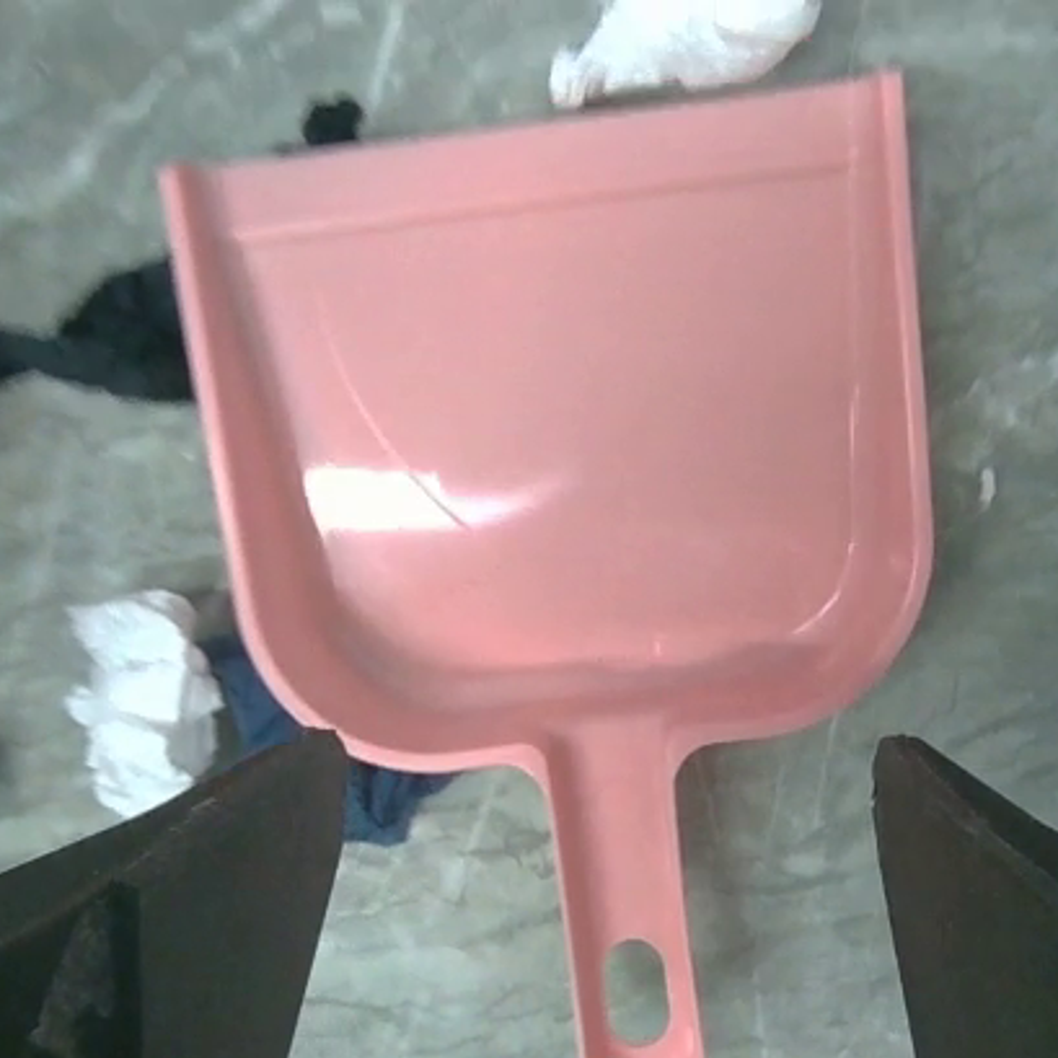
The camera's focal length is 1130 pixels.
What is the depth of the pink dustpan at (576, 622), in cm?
22.4
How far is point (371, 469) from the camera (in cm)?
24.0
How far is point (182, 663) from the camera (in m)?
0.234
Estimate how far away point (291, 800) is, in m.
0.130
